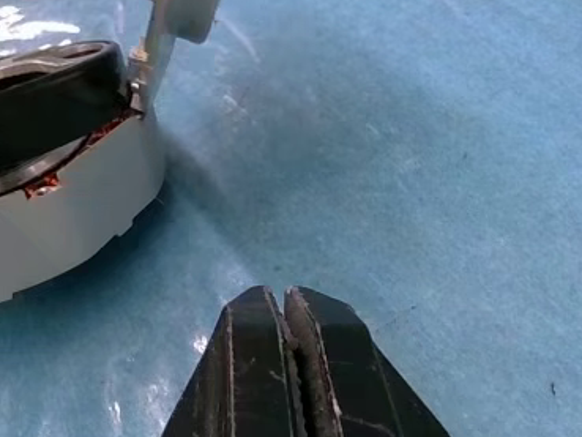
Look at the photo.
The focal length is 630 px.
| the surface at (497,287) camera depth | 0.15 m |
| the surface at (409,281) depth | 0.16 m |
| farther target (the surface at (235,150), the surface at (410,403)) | the surface at (235,150) |
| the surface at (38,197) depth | 0.13 m |
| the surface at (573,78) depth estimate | 0.19 m |
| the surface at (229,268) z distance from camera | 0.17 m |
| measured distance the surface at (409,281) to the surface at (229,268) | 0.05 m |
